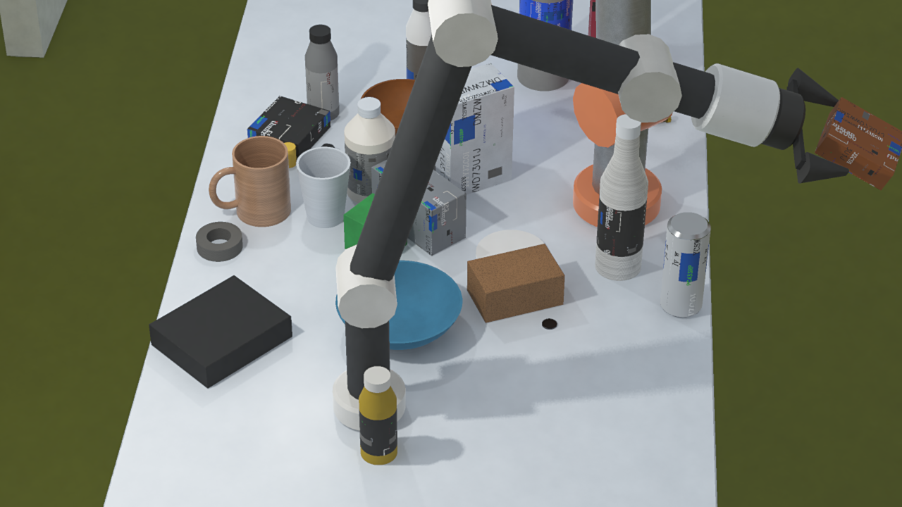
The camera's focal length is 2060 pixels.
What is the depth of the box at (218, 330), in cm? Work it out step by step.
Real size ~ 14.2 cm
Edge pixels: (171, 360), (269, 300)
Apparent size = sqrt((269 - 171)**2 + (360 - 300)**2) = 115 px
Depth = focal length * real size / apparent size = 2060 * 14.2 / 115 = 254.4 cm
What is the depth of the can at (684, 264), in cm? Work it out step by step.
Real size ~ 5.3 cm
Edge pixels: (663, 262), (706, 267)
Apparent size = sqrt((706 - 663)**2 + (267 - 262)**2) = 43 px
Depth = focal length * real size / apparent size = 2060 * 5.3 / 43 = 253.9 cm
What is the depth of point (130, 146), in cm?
416.9
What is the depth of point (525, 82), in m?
2.972
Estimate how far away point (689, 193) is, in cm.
278.3
